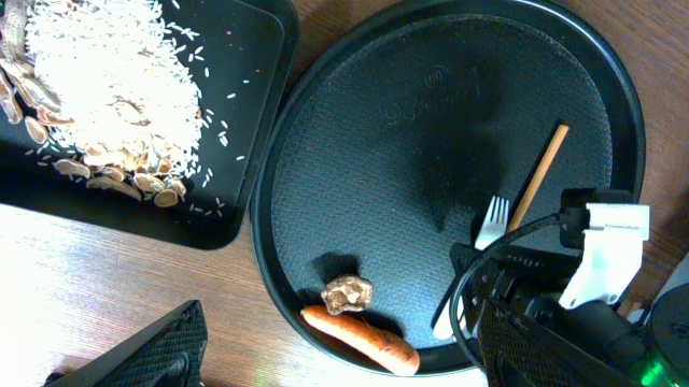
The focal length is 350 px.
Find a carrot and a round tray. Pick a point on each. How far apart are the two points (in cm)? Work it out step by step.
Carrot: pixel (371, 340), depth ≈ 33.2 cm
Round tray: pixel (424, 111), depth ≈ 29.3 cm
Difference across the image ≈ 21.3 cm
Depth difference = 33.2 − 29.3 = 3.9 cm
Total distance = √(difference across the image² + depth difference²) = √(21.3² + 3.9²) = 21.7 cm
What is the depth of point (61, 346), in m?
0.312
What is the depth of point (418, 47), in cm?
27.5
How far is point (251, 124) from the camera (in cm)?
27.4
